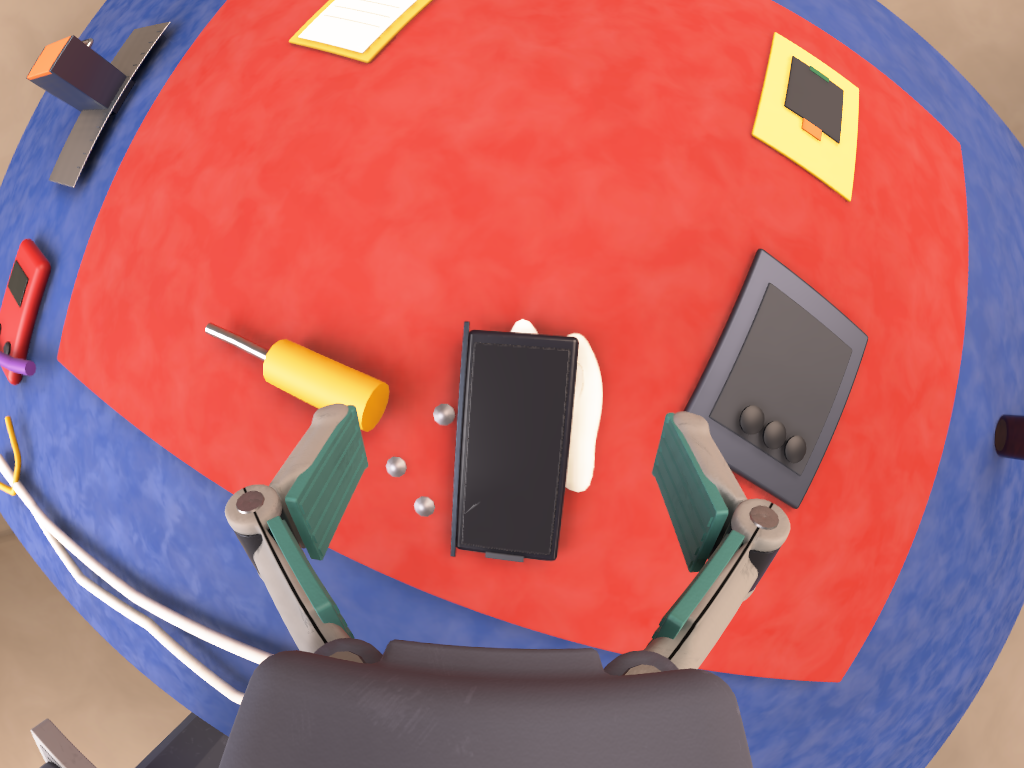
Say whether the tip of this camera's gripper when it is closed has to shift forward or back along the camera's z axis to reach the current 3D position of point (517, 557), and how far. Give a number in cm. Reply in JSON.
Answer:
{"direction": "forward", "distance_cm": 15.4}

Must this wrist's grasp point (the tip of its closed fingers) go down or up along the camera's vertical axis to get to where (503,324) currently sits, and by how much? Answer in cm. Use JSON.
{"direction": "up", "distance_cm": 6.0}

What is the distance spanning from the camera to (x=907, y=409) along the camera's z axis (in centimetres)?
29.7

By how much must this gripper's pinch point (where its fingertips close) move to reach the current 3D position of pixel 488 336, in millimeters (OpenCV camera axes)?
(-15, -49, 151)

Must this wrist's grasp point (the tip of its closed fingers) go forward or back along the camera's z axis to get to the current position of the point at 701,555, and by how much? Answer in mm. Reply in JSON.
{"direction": "back", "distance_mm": 38}

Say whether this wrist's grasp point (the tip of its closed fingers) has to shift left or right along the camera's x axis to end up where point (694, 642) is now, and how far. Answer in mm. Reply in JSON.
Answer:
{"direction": "right", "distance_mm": 35}

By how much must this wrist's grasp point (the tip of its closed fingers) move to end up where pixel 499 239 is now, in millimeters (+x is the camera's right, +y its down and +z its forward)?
(-8, -124, 170)

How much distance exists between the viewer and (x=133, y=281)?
31.4 centimetres

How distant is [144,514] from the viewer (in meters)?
0.339

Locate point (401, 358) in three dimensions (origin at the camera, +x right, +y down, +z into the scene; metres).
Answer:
(-0.081, -0.019, 0.307)

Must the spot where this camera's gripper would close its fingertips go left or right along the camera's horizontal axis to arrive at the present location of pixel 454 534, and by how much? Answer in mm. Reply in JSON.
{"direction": "left", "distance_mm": 41}

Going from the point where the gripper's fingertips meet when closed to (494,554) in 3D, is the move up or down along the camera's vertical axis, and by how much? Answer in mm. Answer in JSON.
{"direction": "down", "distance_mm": 104}

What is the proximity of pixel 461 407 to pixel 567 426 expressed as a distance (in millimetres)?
72

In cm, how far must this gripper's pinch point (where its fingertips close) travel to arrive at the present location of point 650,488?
20.6

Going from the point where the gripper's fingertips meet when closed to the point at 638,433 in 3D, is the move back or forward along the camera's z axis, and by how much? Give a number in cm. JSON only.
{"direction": "forward", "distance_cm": 16.8}

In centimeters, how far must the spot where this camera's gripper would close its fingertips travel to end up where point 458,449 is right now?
16.3

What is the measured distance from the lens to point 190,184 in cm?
31.2

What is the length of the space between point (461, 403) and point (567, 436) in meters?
0.074

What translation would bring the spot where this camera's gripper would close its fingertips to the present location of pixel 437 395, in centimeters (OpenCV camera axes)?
(-5.3, -1.0, 17.1)

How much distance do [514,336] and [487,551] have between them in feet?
0.505
